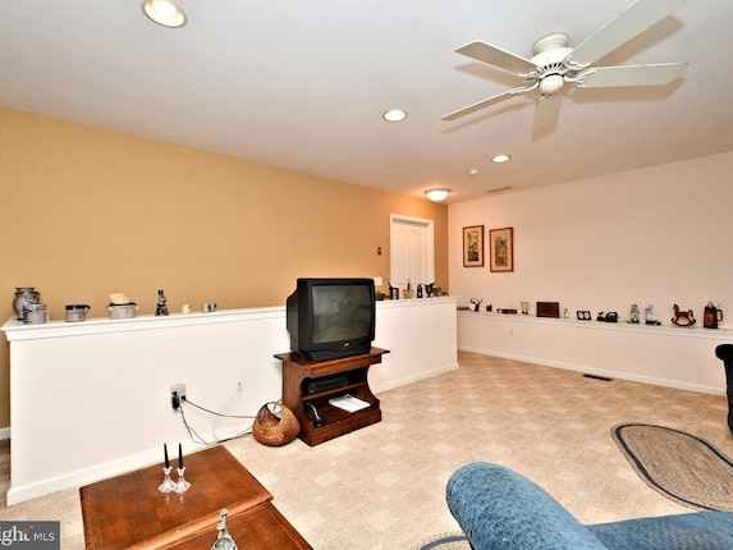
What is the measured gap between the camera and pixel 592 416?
3001mm

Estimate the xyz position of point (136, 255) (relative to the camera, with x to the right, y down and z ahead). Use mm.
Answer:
(-1970, -170, 3121)

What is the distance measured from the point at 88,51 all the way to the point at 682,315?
18.2 feet

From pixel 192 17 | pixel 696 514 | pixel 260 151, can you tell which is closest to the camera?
pixel 696 514

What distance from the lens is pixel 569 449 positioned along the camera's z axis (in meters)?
2.44

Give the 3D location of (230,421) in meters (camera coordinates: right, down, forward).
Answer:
(-1.06, 1.15, 2.82)

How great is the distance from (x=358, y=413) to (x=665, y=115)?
3364 millimetres

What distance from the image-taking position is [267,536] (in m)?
1.19

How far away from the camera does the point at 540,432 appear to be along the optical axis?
2709 mm

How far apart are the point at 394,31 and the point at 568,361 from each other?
4413mm

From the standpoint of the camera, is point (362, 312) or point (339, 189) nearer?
point (362, 312)

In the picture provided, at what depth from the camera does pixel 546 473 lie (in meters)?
2.15

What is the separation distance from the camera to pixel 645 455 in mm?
2304

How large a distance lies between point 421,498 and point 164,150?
3.42 m

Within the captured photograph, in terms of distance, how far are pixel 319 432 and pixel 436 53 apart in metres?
2.59

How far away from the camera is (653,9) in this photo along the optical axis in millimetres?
1255

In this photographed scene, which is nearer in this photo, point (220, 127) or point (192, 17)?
point (192, 17)

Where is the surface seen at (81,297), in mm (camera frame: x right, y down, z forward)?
(-2255, 177, 2899)

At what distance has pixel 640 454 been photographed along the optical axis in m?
2.32

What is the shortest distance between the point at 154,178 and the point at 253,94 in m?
1.43

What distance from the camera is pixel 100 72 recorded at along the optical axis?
2.16 metres

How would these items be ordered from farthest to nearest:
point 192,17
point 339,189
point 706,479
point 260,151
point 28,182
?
point 339,189 → point 260,151 → point 28,182 → point 706,479 → point 192,17

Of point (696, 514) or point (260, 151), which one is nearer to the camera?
point (696, 514)
